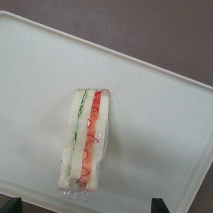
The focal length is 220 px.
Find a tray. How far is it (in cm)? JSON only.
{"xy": [160, 134], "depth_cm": 32.7}
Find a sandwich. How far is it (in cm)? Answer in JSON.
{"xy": [85, 143], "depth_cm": 27.5}
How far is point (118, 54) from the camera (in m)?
0.304
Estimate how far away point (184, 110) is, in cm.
31.8
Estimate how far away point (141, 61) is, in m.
0.304
